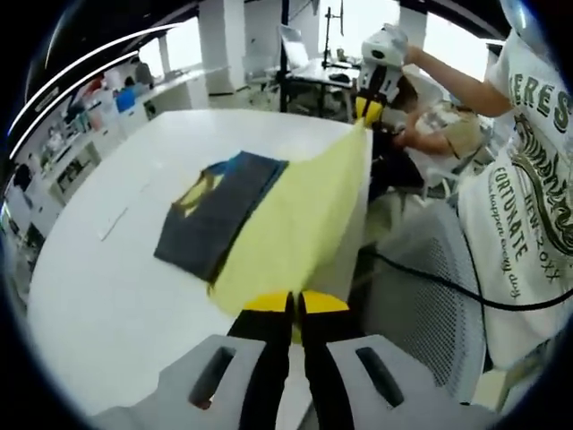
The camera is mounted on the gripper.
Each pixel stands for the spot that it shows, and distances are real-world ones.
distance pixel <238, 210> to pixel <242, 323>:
30.5 centimeters
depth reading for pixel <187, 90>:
206.2 centimeters
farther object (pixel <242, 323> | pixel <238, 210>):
Pixel <238, 210>
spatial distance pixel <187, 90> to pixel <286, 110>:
236.5 centimeters
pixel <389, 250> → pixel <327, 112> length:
223.9 centimeters
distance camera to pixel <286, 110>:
84.2 centimeters
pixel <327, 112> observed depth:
208.1 centimeters
